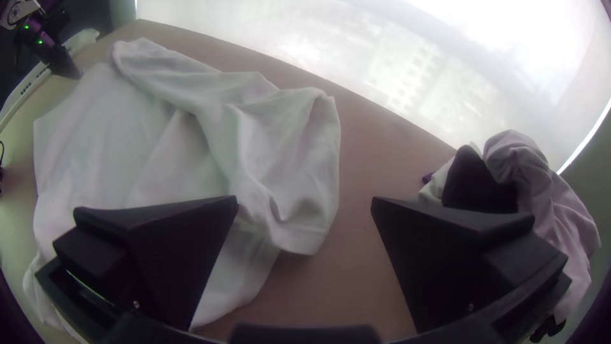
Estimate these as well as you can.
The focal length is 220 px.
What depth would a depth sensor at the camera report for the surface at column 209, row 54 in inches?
15.8 inches.
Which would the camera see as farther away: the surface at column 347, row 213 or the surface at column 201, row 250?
The surface at column 347, row 213.
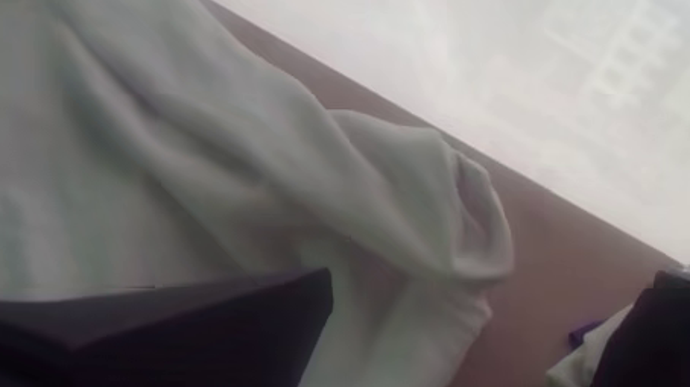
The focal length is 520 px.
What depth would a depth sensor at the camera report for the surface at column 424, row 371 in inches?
12.5 inches.
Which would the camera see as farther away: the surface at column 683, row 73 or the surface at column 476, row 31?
The surface at column 476, row 31.
